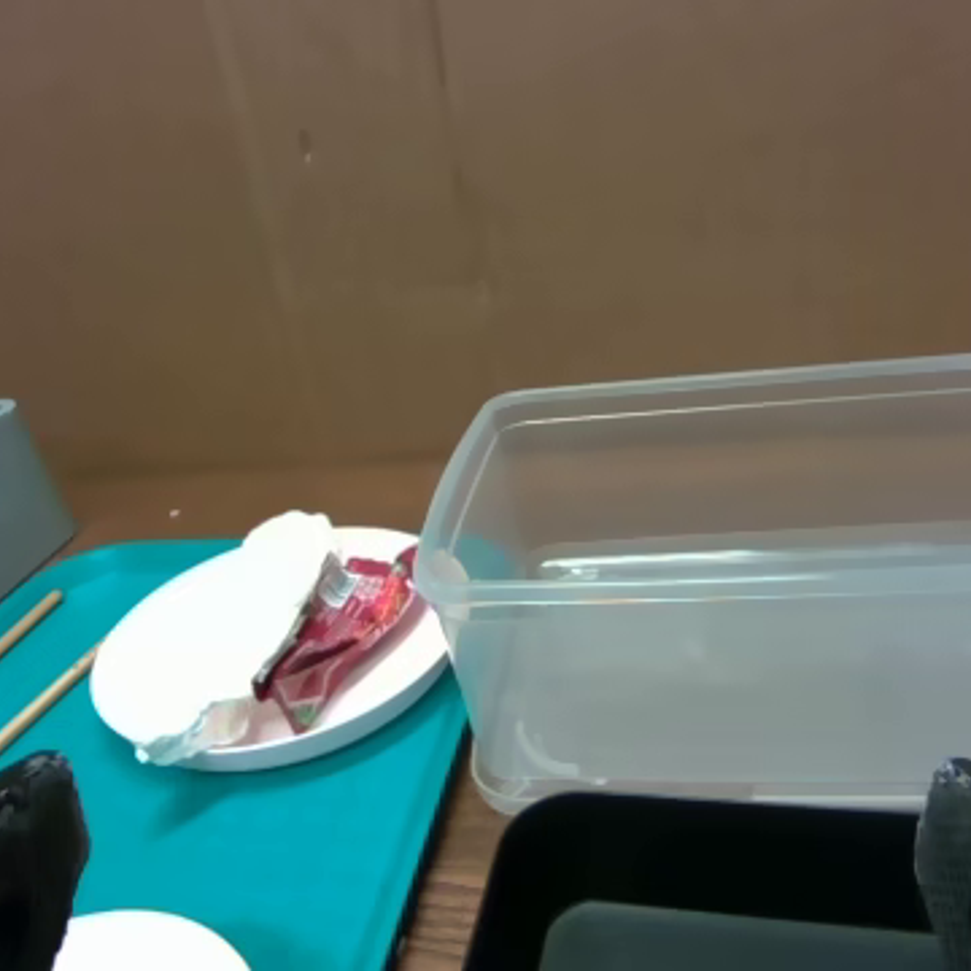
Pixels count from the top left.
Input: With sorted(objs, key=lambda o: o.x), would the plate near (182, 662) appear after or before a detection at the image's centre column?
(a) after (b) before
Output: (b)
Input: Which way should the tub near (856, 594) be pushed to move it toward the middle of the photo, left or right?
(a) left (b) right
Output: (a)
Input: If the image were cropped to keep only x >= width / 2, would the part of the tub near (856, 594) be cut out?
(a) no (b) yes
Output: (a)
